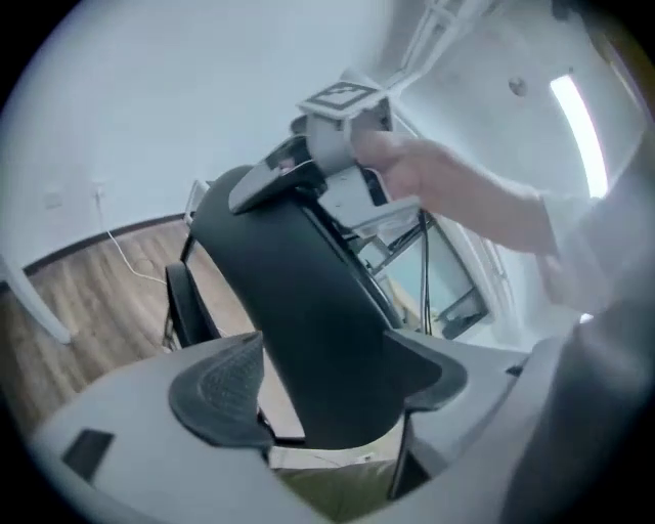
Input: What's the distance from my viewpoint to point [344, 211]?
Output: That's 12.0 centimetres.
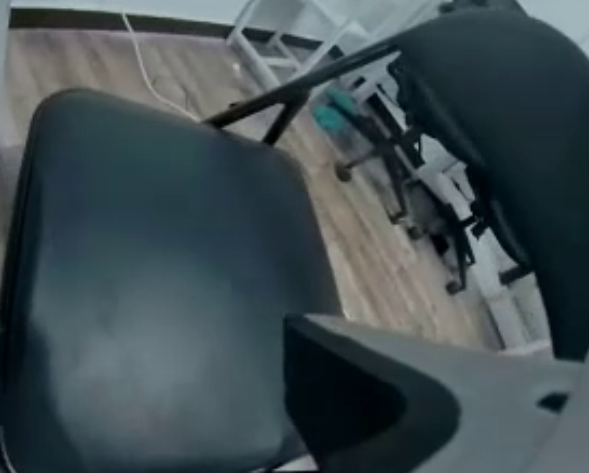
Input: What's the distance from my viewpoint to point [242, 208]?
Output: That's 37.4 centimetres.
